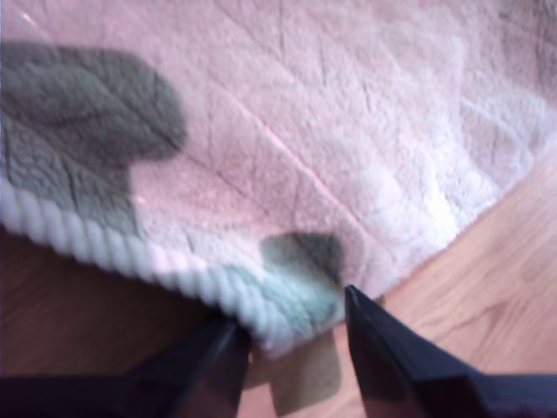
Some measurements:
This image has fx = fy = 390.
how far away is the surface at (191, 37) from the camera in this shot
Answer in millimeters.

127 millimeters

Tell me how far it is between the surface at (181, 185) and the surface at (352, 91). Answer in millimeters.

75 millimeters

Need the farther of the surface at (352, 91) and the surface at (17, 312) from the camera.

the surface at (352, 91)

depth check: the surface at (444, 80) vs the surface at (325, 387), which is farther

the surface at (444, 80)

